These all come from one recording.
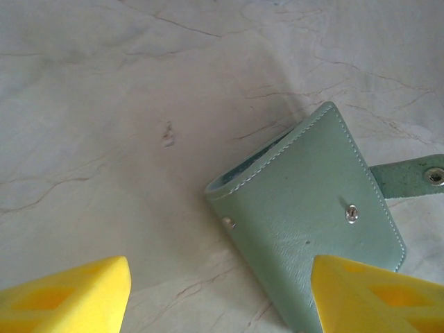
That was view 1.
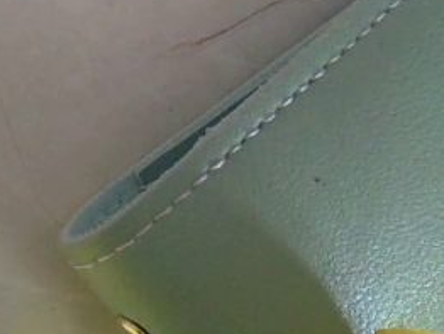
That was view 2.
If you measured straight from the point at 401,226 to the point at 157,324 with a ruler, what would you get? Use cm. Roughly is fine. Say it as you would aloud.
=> four centimetres
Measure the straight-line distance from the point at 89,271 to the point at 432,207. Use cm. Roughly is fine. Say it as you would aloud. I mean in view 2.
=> five centimetres
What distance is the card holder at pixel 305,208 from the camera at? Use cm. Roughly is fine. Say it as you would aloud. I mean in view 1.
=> twelve centimetres
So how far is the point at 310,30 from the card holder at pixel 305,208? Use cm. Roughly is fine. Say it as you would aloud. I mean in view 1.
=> ten centimetres
